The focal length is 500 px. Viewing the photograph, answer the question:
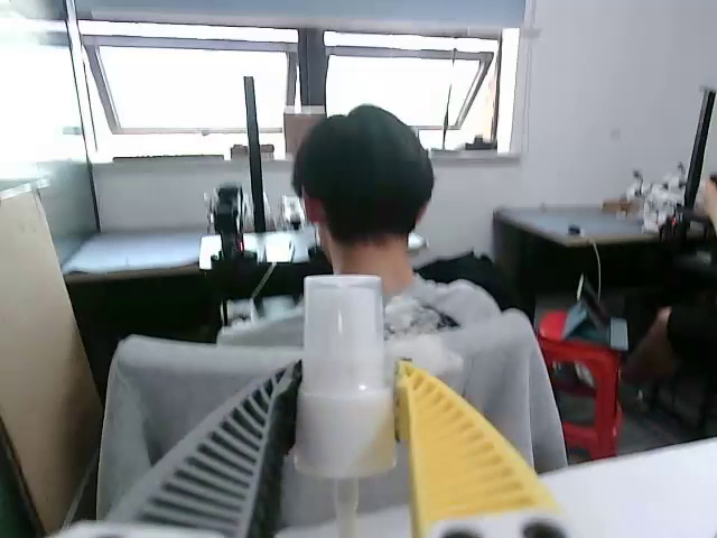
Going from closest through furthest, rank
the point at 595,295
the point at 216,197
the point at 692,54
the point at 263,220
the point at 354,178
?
the point at 354,178, the point at 216,197, the point at 263,220, the point at 595,295, the point at 692,54

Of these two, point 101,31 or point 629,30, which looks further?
point 629,30

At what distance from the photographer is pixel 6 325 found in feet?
3.362

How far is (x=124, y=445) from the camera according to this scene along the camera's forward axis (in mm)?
518

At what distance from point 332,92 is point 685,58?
1.671m

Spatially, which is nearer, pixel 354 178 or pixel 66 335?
pixel 354 178

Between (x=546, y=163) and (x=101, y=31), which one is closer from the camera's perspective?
(x=101, y=31)

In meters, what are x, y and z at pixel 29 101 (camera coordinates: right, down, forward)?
(-0.947, -0.487, 1.455)

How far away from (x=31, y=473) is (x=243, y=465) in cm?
121.1

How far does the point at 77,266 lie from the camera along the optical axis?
1438mm

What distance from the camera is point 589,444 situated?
172.2 centimetres

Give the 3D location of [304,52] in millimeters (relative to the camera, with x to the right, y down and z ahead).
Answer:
(-217, -867, 2012)

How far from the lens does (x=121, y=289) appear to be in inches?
58.21

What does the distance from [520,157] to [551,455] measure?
1930 mm

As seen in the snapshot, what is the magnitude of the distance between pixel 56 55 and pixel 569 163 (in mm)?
2121

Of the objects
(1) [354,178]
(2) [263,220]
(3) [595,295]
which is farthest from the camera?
(3) [595,295]

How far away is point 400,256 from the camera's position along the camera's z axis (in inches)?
26.75

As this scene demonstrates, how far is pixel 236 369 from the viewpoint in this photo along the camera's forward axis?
1.625ft

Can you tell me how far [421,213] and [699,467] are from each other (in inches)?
18.66

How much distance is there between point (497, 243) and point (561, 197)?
0.378 meters

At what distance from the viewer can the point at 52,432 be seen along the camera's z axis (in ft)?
3.782

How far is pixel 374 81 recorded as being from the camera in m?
2.168

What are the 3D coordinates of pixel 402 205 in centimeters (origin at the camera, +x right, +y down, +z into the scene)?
(5.7, -8.5, 66.2)
